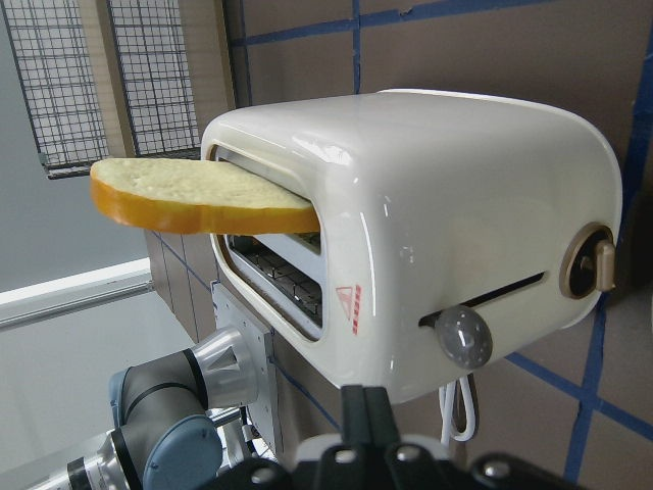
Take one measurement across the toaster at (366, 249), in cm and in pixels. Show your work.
Physical span ≈ 25.1 cm
Opposite edges: (220, 267), (618, 219)
Span in the image = √((618 - 220)² + (267 - 219)²) = 401 px
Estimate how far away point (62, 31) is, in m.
0.68
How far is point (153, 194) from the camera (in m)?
0.21
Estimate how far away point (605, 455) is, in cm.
29.8
